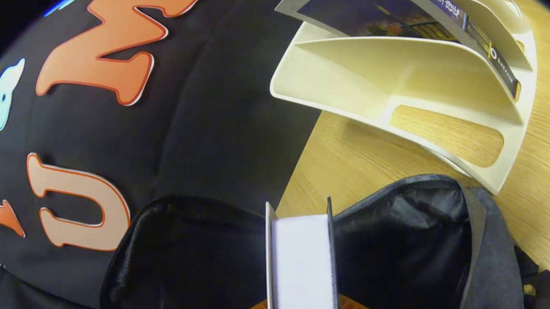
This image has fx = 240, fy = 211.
How far is point [393, 90] located from point [190, 156] in inches? Reply in plain English. Answer: Point [393, 90] and point [190, 156] sit about 15.8 in from each other.
how far away is point [393, 90] from the camera in this shot
I need it in inches. Reply in plain English. Answer: The estimated depth of point [393, 90] from the camera is 12.1 in.
Quick one: depth of point [289, 91] in inches? Reply in plain English. Answer: Point [289, 91] appears at a camera distance of 11.3 in.
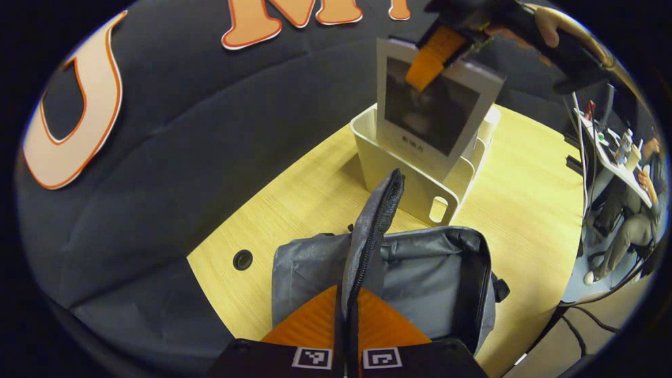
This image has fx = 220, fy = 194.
How far is point [411, 232] located from point [231, 270] in inches? Reply in plain English. Answer: Point [411, 232] and point [231, 270] sit about 16.5 in from each other.
how far away is point [406, 180] from the camera in this shot
I need it in inches. Reply in plain English. Answer: The estimated depth of point [406, 180] from the camera is 15.1 in.
Quick one: depth of point [395, 160] in inches? Reply in plain English. Answer: Point [395, 160] appears at a camera distance of 14.2 in.
